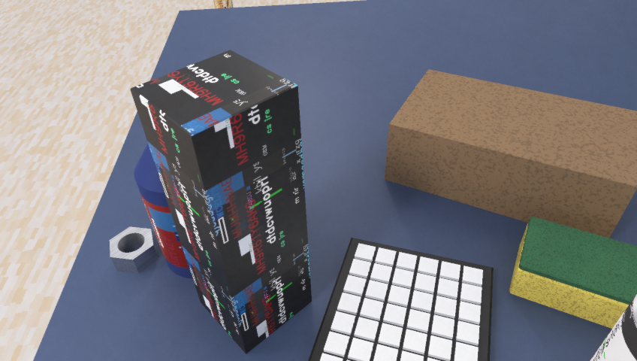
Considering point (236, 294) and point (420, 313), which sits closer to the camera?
point (236, 294)

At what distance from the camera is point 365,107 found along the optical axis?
642 mm

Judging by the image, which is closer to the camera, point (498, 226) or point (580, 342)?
point (580, 342)

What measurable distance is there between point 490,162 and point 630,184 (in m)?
0.114

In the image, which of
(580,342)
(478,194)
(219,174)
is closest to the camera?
(219,174)

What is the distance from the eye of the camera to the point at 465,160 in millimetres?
458

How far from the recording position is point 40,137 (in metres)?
1.846

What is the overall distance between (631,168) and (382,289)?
24.6 centimetres

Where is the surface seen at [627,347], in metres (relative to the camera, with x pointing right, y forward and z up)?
(0.171, 0.256, -0.092)

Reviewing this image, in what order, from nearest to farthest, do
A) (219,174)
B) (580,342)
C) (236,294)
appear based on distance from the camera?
1. (219,174)
2. (236,294)
3. (580,342)

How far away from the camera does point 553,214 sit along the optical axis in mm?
447

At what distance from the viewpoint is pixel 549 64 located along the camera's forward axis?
2.368 ft

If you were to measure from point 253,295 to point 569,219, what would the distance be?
30.9 centimetres

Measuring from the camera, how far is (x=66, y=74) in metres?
2.246

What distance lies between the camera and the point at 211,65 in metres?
0.287

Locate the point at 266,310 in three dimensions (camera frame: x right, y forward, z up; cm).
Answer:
(-4.0, 35.8, -10.1)

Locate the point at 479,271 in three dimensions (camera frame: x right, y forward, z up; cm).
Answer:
(14.0, 40.3, -7.9)

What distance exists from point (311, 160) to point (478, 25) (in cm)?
48.9

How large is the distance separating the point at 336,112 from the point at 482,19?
41.8cm

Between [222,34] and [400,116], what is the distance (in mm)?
488

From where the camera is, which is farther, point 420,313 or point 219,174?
point 420,313

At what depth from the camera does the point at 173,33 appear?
0.854 metres

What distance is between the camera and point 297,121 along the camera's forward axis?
0.280m
